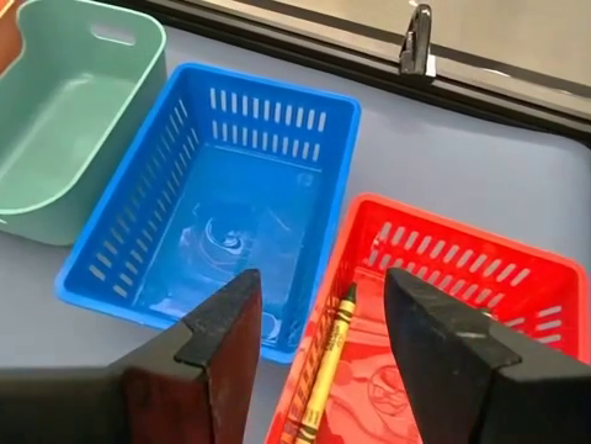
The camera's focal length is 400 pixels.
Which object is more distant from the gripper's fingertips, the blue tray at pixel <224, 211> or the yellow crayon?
blue tray
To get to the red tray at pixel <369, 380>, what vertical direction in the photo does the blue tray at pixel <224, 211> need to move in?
down
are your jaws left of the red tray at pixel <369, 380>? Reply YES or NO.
YES
